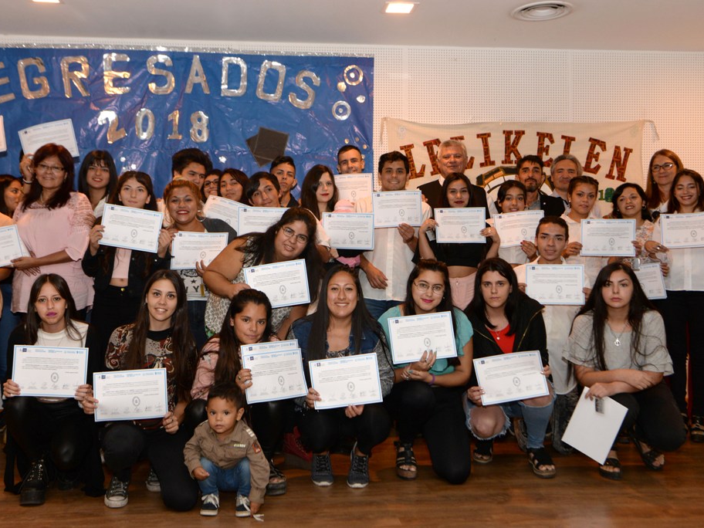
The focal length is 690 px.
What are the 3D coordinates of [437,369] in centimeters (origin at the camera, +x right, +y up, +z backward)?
(51, -63, -414)

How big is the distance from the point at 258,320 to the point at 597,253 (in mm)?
2543

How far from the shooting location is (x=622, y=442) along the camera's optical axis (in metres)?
4.89

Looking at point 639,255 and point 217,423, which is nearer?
point 217,423

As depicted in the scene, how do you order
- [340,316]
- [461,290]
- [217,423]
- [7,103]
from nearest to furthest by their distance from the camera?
1. [217,423]
2. [340,316]
3. [461,290]
4. [7,103]

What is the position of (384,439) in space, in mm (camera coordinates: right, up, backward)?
(179, -983, -3891)

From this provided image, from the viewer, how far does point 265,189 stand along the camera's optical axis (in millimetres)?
4911

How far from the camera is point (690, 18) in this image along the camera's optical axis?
19.1 ft

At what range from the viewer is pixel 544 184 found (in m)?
6.71

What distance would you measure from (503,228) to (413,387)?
1622 mm

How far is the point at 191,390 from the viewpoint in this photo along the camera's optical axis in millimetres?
3752

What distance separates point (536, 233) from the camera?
491 centimetres

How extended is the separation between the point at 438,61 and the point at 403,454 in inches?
157

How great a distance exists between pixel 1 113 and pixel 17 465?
11.8ft

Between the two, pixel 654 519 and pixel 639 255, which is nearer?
pixel 654 519

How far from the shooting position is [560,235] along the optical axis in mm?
4692

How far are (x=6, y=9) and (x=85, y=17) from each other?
594mm

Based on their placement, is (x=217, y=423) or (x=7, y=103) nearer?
(x=217, y=423)

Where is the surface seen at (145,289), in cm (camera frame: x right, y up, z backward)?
(-114, -14, -382)

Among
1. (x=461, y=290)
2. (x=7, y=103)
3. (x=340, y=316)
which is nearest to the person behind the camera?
(x=340, y=316)

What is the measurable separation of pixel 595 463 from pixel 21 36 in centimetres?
583

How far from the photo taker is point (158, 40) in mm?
6265

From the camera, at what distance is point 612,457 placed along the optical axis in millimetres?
4053
